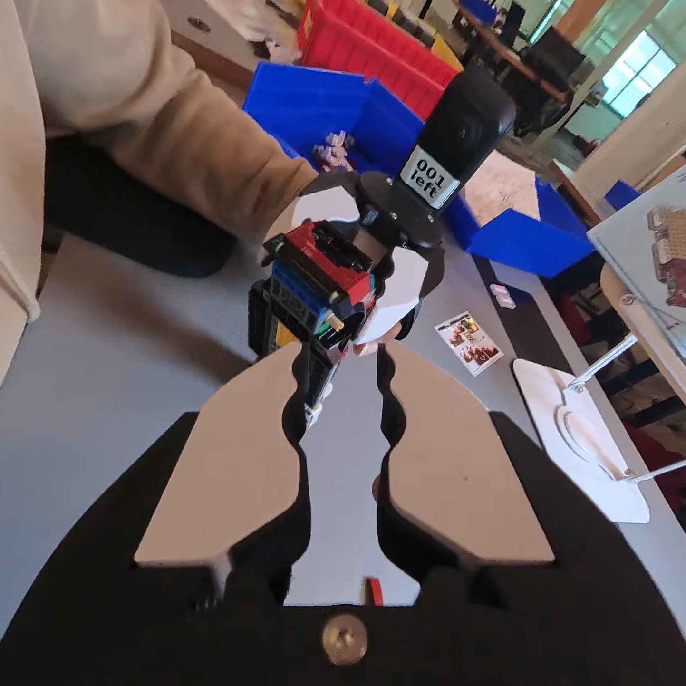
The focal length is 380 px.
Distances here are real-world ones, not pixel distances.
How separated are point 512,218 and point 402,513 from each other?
2.196 ft

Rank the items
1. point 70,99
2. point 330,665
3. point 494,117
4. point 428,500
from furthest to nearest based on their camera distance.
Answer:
point 70,99 → point 494,117 → point 428,500 → point 330,665

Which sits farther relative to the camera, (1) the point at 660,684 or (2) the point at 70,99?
(2) the point at 70,99

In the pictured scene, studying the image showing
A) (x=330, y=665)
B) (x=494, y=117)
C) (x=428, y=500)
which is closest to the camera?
(x=330, y=665)

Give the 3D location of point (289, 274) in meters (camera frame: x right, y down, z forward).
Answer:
(-0.024, -0.030, 0.175)

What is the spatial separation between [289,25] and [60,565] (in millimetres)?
1089

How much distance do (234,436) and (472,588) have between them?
2.21 inches

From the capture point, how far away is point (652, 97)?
417.7 cm

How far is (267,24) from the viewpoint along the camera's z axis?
2.666ft

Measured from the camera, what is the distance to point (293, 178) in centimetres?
36.7

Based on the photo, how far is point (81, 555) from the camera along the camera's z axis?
2.39 inches

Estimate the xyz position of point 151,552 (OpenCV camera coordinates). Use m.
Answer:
(-0.032, 0.035, 0.061)

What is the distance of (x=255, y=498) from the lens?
0.071m

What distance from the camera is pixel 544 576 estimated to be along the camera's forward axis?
0.058 meters

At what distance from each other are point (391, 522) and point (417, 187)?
27.5 centimetres

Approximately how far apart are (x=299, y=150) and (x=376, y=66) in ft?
0.833

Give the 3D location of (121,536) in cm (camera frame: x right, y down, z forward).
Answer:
(-3.8, 3.4, 6.4)

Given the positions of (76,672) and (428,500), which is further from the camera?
(428,500)

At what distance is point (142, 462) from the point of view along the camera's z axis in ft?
0.259

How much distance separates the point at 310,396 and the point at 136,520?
0.165 m

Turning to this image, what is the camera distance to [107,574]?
0.191 ft

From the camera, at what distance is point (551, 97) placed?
3.091 m

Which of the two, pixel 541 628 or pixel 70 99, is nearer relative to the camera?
pixel 541 628
